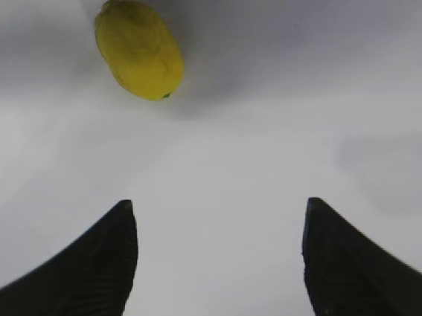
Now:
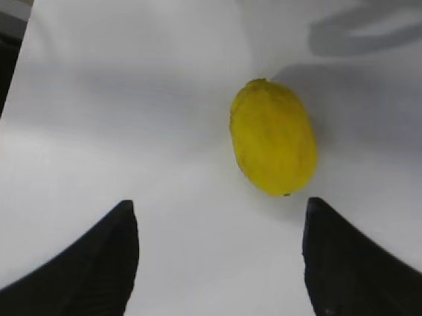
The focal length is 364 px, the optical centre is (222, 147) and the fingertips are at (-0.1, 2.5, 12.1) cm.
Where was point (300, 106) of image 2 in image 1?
[153, 15]
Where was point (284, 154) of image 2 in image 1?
[151, 63]
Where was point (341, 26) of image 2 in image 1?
out of view
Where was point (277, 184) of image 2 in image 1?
[156, 91]
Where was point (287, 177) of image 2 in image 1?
[162, 83]
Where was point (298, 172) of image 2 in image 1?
[169, 76]
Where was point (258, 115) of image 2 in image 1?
[118, 34]
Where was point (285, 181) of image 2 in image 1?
[161, 87]
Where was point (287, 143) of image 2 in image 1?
[151, 53]
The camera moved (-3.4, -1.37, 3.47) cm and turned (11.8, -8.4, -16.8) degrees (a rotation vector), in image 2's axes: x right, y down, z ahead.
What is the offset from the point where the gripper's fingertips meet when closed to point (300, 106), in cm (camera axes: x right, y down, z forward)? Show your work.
Same point in image 1: (153, 15)
Lens distortion: small
Without the rotation = (153, 15) rotated by (-11.8, 8.4, 16.8) degrees = (237, 89)
Parallax in x = 237 - 300 = -63 px
Pixels from centre = 237 - 222 = 15 px
Depth = (focal length * move right - pixels from centre * move ahead) / parallax = (364 * (-3.4) - 15 * 3.47) / (-63) = (-1237.6 - 52.05) / (-63) = -1289.65 / (-63) = 20.5 cm
Right of the camera = (x - centre x) * depth / focal length = (300 - 222) * 20.5 / 364 = 4.4 cm
Down from the camera = (y - centre y) * depth / focal length = (106 - 147) * 20.5 / 364 = -2.3 cm
Offset = (right, down, depth) - fingertips = (4.4, -2.3, 20.5) - (-0.1, 2.5, 12.1) = (4.5, -4.8, 8.4) cm
Between the fingers? no
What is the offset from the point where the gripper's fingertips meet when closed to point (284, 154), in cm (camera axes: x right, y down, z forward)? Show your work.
Same point in image 1: (151, 63)
Lens distortion: small
Without the rotation = (151, 63) rotated by (-11.8, 8.4, 16.8) degrees = (221, 131)
Parallax in x = 221 - 284 = -63 px
Pixels from centre = 221 - 222 = -1 px
Depth = (focal length * move right - pixels from centre * move ahead) / parallax = (364 * (-3.4) - (-1) * 3.47) / (-63) = (-1237.6 - (-3.47)) / (-63) = -1234.13 / (-63) = 19.6 cm
Right of the camera = (x - centre x) * depth / focal length = (284 - 222) * 19.6 / 364 = 3.3 cm
Down from the camera = (y - centre y) * depth / focal length = (154 - 147) * 19.6 / 364 = 0.4 cm
Offset = (right, down, depth) - fingertips = (3.3, 0.4, 19.6) - (-0.1, 2.5, 12.1) = (3.4, -2.1, 7.5) cm
Between the fingers? no
